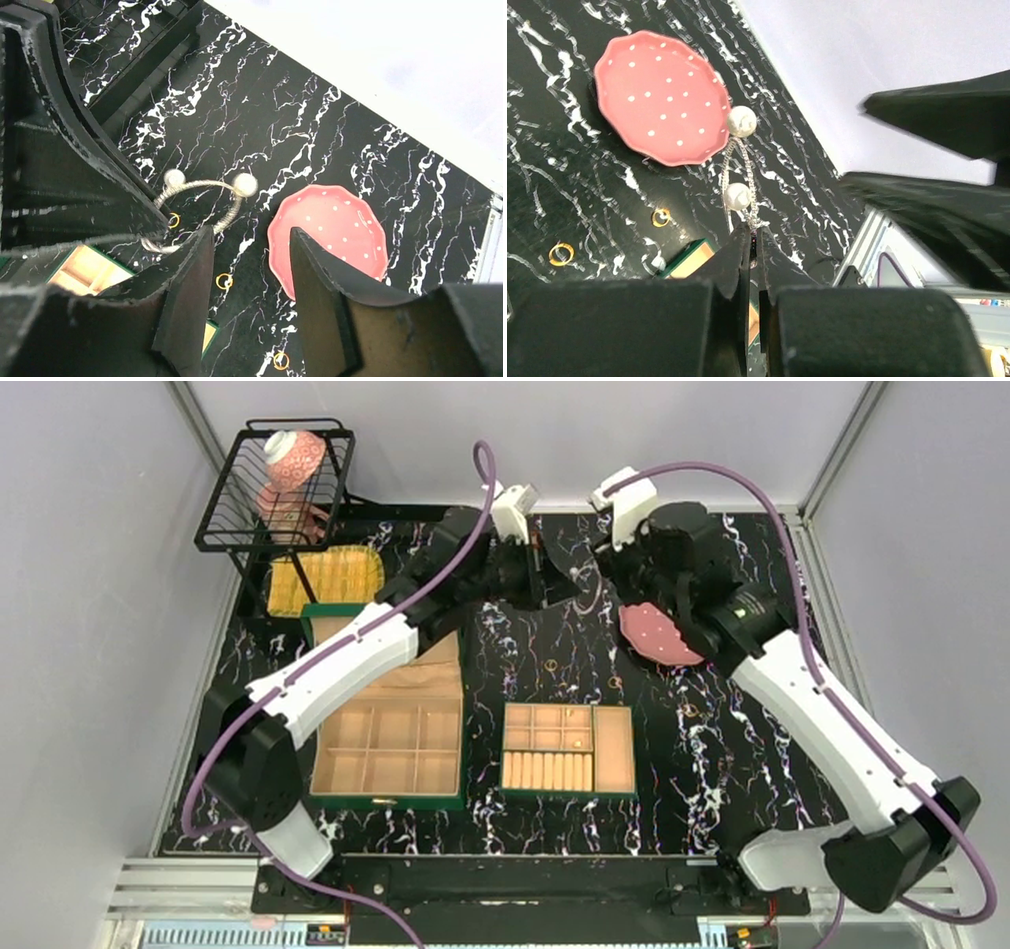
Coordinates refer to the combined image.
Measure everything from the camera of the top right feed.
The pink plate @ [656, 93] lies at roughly 16.6 inches from the camera.
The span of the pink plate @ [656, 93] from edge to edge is 7.6 inches.
